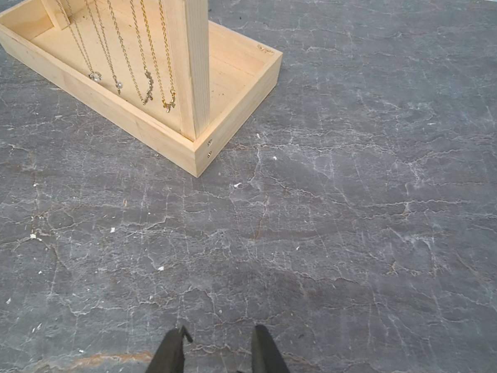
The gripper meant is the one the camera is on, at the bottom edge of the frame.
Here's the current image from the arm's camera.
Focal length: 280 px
the move, not forward, that aims the claw at the pale wooden jewelry display stand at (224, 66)?
[A] 0.6 centimetres to the right; 6.4 centimetres up [B] 0.6 centimetres to the right; 6.4 centimetres down
Answer: [A]
What is the vertical displacement of the post at (191, 19) from the gripper axis in the gripper frame?
[A] 10.0 centimetres up [B] 10.0 centimetres down
Answer: [A]
Along the approach direction, how far is the post at (191, 19) past the fingertips?
[A] 13.2 centimetres [B] 7.5 centimetres
Answer: [A]
